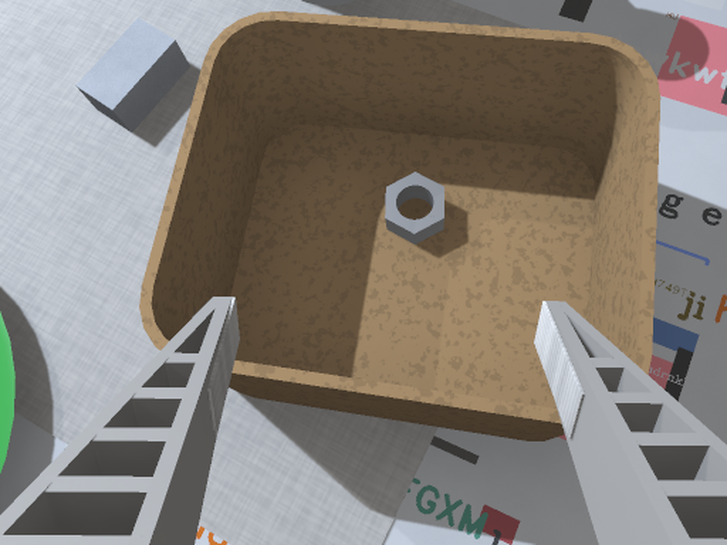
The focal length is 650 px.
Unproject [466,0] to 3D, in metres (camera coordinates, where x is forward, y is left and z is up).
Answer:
(0.336, -0.053, 0.140)

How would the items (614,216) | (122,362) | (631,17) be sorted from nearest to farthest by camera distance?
(614,216) → (122,362) → (631,17)

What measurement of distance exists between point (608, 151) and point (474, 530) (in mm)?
163

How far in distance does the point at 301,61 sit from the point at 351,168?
58mm

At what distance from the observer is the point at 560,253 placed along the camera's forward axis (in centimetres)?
28.6

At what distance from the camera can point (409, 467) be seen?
26.7 centimetres

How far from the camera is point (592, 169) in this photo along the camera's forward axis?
0.29m

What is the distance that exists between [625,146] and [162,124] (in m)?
0.22

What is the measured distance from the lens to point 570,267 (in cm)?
28.3

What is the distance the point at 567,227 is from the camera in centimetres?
28.9

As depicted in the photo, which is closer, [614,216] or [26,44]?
[614,216]

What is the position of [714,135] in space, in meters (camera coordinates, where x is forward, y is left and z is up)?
(0.300, -0.162, 0.063)

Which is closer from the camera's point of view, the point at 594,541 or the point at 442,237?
the point at 594,541

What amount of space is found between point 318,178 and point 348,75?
0.175 feet

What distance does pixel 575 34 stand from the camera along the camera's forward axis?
0.762 feet

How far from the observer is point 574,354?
140mm

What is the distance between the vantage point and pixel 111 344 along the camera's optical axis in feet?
0.97
